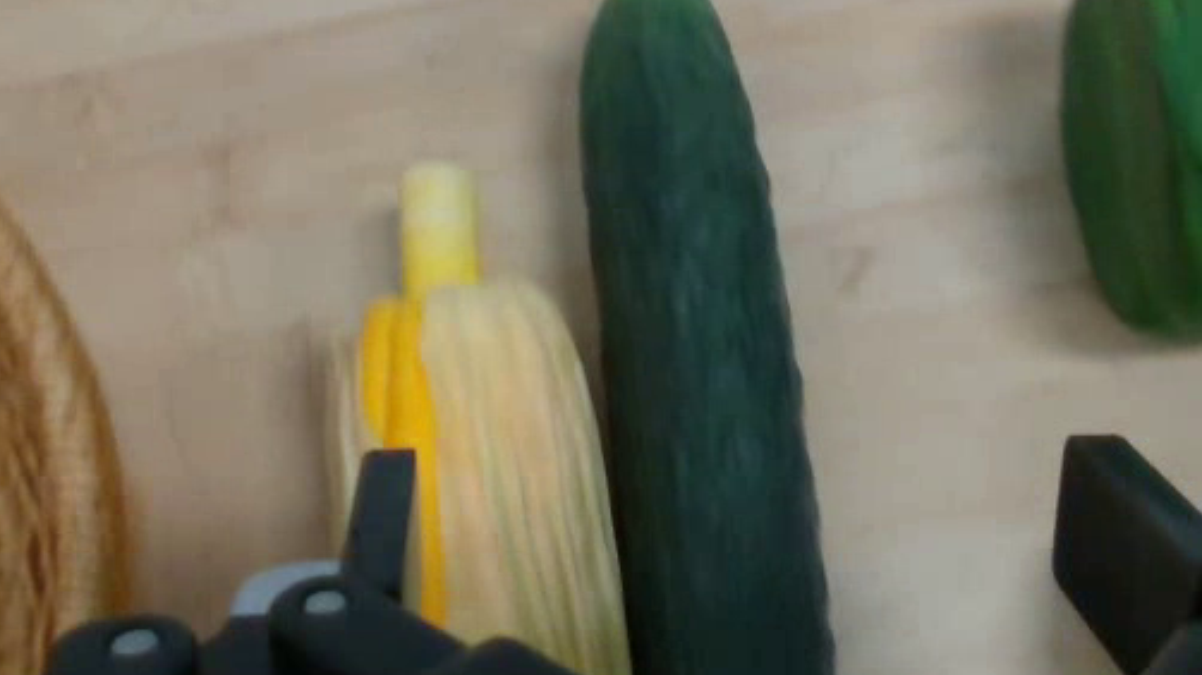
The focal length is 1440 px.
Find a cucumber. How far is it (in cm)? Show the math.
Location: (714, 496)
Edge pixels: (601, 343), (788, 320)
Apparent size = sqrt((788 - 601)**2 + (343 - 320)**2) = 188 px
Physical size ~ 3.6 cm
Distance = focal length * physical size / apparent size = 1440 * 3.6 / 188 = 27.6 cm
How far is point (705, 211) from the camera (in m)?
0.276
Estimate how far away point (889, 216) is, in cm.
31.9
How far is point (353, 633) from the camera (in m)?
0.131
